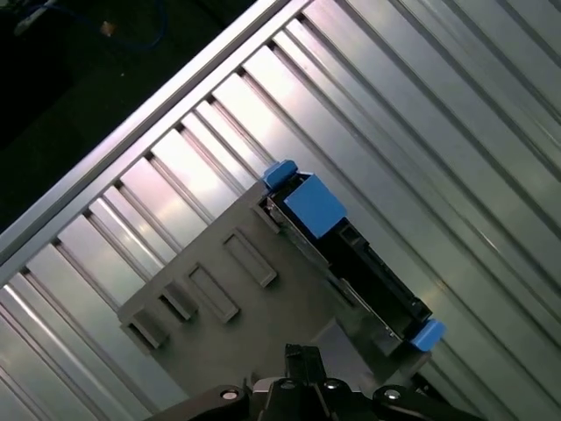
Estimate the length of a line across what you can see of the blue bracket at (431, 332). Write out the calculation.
Real size ≈ 1.6 cm
Opposite edges: (418, 348), (440, 322)
Apparent size = √((440 - 418)² + (348 - 322)²) = 34 px
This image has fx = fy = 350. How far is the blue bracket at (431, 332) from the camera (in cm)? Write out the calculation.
Depth = focal length · real size / apparent size = 350 · 1.6 / 34 = 16.5 cm
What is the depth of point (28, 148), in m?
1.105
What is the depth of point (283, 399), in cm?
9.9
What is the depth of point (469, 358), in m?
0.329
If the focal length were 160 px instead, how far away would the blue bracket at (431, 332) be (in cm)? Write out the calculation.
Depth = focal length · real size / apparent size = 160 · 1.6 / 34 = 7.5 cm
